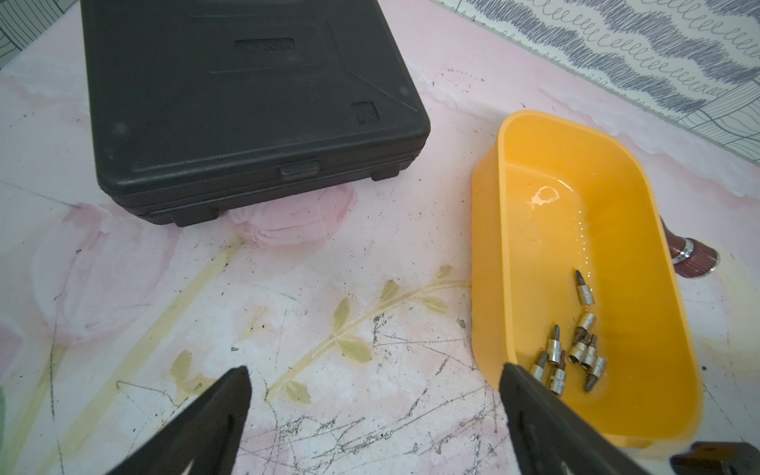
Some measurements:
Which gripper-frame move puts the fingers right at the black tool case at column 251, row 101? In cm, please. 8.6 left / 8.0 up / 14.2 forward
